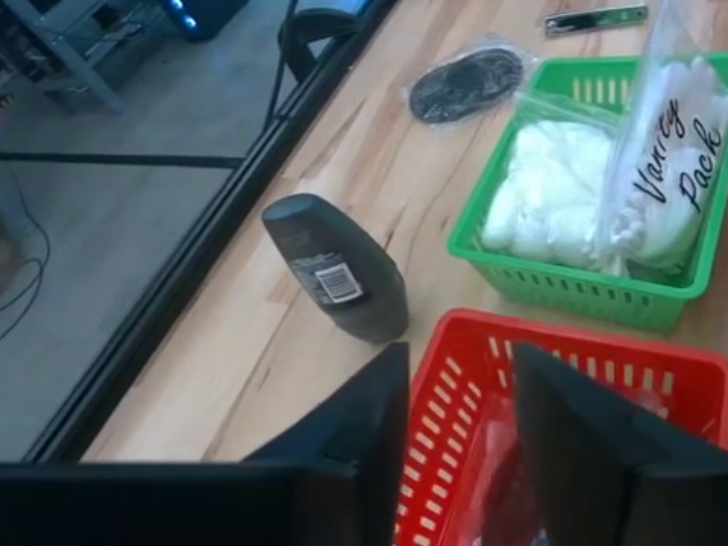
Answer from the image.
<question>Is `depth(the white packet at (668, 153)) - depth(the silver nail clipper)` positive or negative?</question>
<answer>negative</answer>
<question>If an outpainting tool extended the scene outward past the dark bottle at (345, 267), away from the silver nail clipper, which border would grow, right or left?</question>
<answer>left</answer>
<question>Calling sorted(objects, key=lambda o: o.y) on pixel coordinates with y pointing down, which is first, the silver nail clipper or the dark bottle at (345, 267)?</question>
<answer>the silver nail clipper</answer>
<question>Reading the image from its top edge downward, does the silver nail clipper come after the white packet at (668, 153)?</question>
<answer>no</answer>
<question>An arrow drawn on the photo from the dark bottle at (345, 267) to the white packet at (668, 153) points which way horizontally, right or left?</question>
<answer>right</answer>
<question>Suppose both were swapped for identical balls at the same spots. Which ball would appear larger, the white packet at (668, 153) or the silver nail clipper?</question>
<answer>the white packet</answer>
